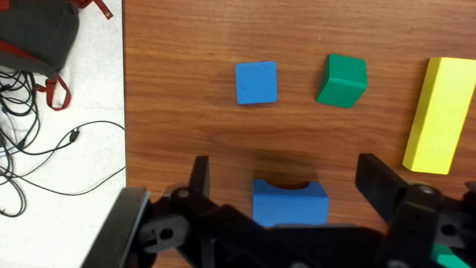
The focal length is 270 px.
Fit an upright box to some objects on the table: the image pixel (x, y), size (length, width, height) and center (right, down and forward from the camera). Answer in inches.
1. green block: [344, 80]; [1.5, 1.3, 0.9]; [3.2, -1.6, 8.4] in

